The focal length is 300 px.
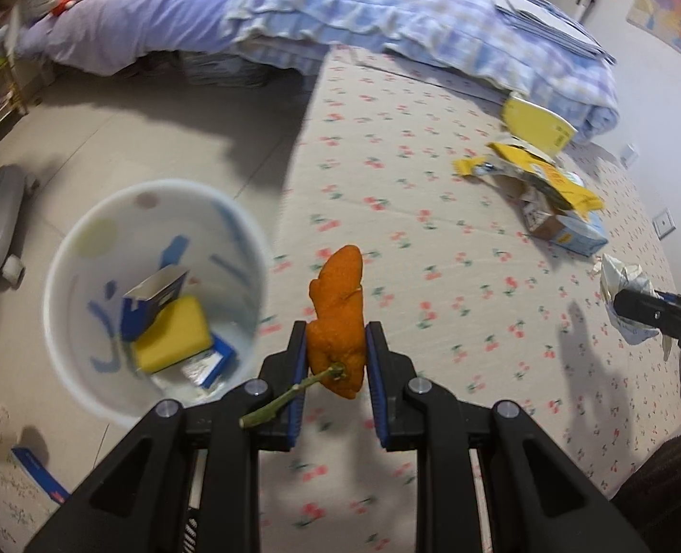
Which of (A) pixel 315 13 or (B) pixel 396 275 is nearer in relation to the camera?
(B) pixel 396 275

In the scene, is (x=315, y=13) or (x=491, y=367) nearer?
(x=491, y=367)

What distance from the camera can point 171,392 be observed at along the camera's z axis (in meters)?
0.272

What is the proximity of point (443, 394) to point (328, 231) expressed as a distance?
0.145 meters

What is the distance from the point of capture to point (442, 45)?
29.6cm

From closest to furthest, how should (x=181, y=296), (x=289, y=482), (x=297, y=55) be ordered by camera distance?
(x=289, y=482), (x=181, y=296), (x=297, y=55)

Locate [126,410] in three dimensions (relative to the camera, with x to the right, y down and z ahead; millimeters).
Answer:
(-141, 93, 143)

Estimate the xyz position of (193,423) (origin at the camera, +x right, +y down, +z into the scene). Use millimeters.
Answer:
(-40, 41, 66)

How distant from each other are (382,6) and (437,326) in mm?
432

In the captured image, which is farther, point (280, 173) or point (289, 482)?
point (280, 173)

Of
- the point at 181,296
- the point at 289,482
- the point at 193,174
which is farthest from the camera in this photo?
the point at 193,174

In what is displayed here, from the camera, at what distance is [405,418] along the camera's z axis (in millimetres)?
71

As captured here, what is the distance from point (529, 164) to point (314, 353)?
0.265m

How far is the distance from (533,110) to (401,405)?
38.3 centimetres

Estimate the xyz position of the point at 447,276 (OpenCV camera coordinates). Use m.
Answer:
(0.077, 0.000, 0.204)

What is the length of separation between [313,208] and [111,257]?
7.57 inches

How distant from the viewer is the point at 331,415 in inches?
5.88

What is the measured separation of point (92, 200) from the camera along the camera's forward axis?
1.609ft

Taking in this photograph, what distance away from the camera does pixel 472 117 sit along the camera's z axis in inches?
12.63

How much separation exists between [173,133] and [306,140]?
0.612m

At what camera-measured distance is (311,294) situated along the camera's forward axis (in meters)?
0.124

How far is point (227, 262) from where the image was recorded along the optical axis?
28.3 cm

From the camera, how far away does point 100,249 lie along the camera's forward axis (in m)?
0.191
